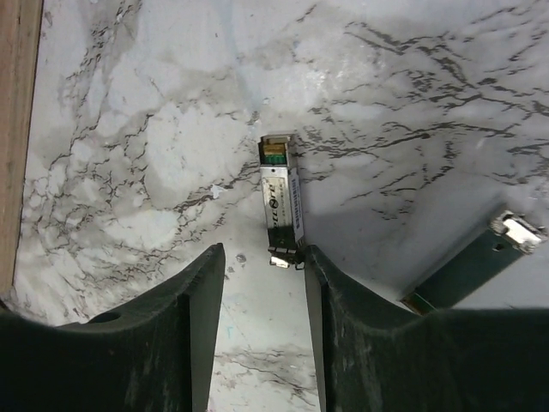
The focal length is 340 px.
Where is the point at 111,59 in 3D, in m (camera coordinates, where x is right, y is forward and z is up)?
(-0.084, 0.169, 0.075)

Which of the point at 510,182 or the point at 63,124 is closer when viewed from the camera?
the point at 510,182

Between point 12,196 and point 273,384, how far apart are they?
24.9 centimetres

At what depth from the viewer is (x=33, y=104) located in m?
0.217

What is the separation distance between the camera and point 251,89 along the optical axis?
0.137m

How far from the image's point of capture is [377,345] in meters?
0.048

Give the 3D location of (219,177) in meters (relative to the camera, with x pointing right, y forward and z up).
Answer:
(-0.028, 0.162, 0.015)

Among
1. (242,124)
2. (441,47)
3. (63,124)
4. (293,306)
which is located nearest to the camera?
(441,47)

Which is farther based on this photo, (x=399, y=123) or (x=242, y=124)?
(x=242, y=124)

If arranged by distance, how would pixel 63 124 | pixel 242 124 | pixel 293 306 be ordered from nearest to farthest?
pixel 242 124 < pixel 293 306 < pixel 63 124

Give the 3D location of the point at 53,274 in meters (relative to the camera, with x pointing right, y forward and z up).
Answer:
(-0.204, 0.303, -0.060)

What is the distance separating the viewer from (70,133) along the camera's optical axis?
8.26 inches

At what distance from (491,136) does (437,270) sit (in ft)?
0.156

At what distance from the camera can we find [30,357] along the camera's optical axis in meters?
0.039

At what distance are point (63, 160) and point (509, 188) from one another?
0.250 m

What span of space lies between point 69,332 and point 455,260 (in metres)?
0.112

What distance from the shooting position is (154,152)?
178 mm

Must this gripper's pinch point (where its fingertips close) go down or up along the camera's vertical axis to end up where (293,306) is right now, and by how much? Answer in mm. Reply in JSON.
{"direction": "down", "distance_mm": 30}

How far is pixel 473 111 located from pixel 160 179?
0.149 m

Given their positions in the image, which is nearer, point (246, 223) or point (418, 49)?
point (418, 49)

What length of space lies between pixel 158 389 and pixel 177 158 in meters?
0.123

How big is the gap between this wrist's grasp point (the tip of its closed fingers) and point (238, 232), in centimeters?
2.6

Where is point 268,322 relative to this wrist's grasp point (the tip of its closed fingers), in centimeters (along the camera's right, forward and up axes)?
(0.1, 3.5, -4.3)

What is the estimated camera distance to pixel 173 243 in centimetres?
19.9

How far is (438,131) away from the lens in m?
0.109

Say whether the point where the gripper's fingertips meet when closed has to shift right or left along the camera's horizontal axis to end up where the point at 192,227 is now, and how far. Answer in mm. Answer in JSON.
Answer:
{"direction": "left", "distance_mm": 41}

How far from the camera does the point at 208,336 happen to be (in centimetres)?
11.4
